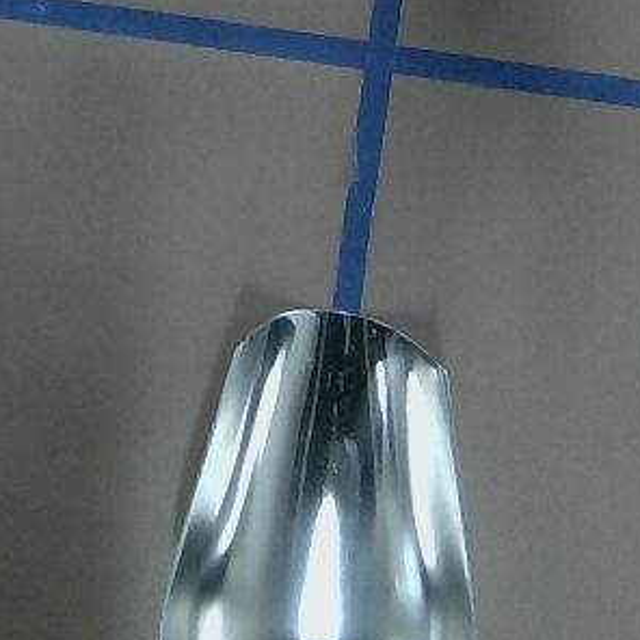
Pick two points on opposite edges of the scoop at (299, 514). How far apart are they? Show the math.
Actual span ~ 9.0 cm
Opposite edges: (189, 514), (461, 514)
Span in the image = 461 - 189 = 272 px
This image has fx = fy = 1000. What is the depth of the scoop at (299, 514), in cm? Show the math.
Distance = focal length * actual span / span in the image = 1000 * 9.0 / 272 = 33.1 cm
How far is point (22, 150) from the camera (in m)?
0.347
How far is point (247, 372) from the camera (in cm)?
33.2
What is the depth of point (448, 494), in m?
0.333
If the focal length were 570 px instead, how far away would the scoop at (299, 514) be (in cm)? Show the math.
Distance = focal length * actual span / span in the image = 570 * 9.0 / 272 = 18.9 cm
